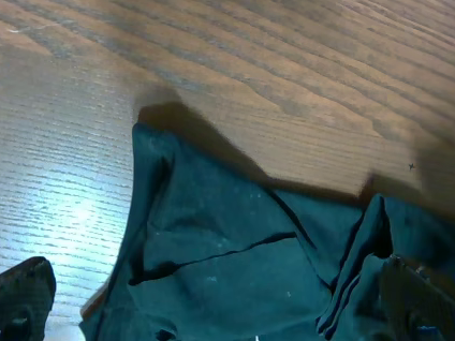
<question>how far left or right do the fingers have to go to be in line with the dark cloth at (250, 263)</question>
<answer>About 24 millimetres to the right.</answer>
<question>Along the tool's pointing axis, how far past the tip is the dark cloth at (250, 263)?</question>
<answer>It's 119 millimetres.</answer>
